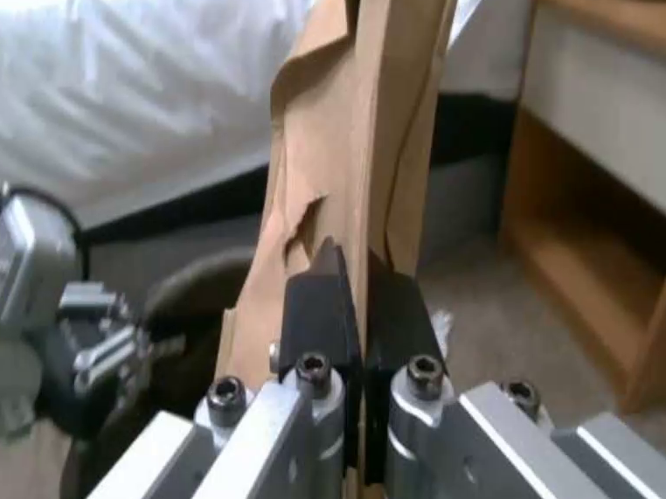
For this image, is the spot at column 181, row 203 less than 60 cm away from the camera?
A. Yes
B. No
B.
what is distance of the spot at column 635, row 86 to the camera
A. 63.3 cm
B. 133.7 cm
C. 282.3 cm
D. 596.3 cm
A.
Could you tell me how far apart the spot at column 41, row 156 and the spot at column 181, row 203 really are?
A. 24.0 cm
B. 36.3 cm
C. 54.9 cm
A.
